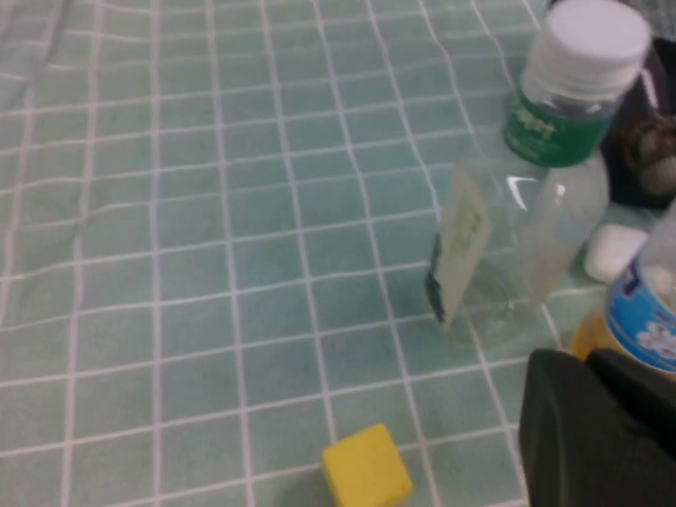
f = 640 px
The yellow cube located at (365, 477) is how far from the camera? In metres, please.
Close to 0.305 m.
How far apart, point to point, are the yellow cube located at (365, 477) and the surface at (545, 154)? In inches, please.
It's about 6.6 in.
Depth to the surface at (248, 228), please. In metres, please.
Roughly 0.432 m from the viewpoint.
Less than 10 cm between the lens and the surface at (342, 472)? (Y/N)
N
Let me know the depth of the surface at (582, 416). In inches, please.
Depth: 3.4 in.
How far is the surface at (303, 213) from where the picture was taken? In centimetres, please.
Close to 43.9 cm.
